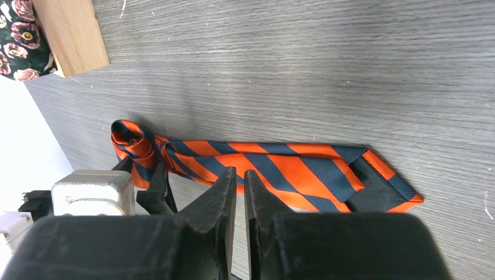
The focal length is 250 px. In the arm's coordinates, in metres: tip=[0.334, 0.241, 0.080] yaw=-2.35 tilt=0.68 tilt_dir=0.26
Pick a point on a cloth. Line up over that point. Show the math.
Cloth: at (325, 178)
Where the gripper would land: (289, 129)
Error right in the image: about 0.037 m
Error up in the image: about -0.024 m
Image right, in the arm's axes = (cos(yaw), sin(yaw)) = (cos(-2.35), sin(-2.35)) = (-0.703, -0.711)
Image up, in the arm's axes = (-sin(yaw), cos(yaw)) = (0.711, -0.703)
Move = error right * image right + error up * image up = 0.037 * (-0.703, -0.711) + (-0.024) * (0.711, -0.703) = (-0.043, -0.009) m
Goal = tip + move = (0.334, 0.241) + (-0.043, -0.009) = (0.291, 0.232) m
Distance to move = sqrt((-0.043)^2 + (-0.009)^2) = 0.044 m
Lined up to begin with (within 0.02 m)? 0.044 >= 0.02, so no
